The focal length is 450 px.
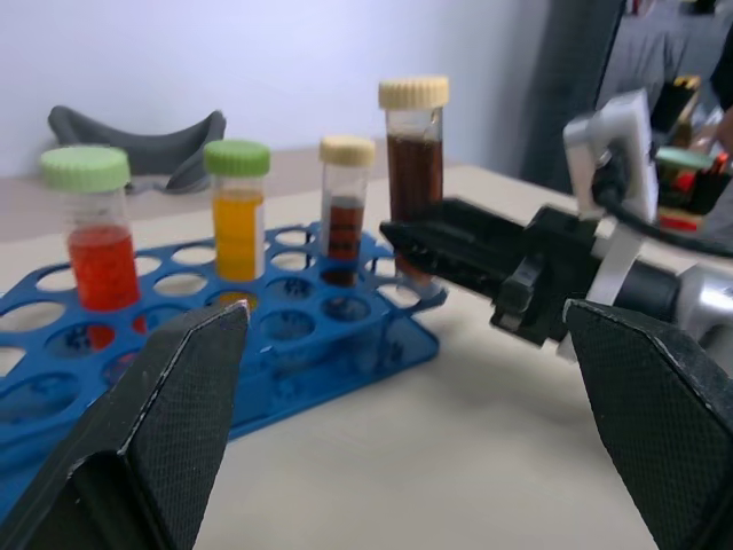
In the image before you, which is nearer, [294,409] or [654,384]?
[654,384]

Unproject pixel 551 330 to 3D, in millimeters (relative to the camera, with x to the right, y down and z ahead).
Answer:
(91, 28, 225)

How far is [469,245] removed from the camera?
0.739ft

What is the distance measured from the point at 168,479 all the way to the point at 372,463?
0.527 feet

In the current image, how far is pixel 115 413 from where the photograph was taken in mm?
58

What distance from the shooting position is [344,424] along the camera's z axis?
230 mm

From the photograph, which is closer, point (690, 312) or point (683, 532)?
point (683, 532)

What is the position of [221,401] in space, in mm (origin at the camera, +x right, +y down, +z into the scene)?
(-27, 24, 84)

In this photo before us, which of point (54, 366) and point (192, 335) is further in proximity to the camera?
point (54, 366)

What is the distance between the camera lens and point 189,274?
274 millimetres

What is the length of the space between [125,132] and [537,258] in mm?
531

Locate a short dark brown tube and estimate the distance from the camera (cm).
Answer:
[344,205], 28.5 cm

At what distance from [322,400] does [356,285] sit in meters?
0.071

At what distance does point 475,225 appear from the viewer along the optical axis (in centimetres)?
23.2

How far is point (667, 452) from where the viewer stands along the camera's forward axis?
0.068 meters

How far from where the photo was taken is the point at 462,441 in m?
0.224

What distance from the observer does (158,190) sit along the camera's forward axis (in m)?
0.524

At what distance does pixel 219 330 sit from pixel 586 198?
16.8 cm
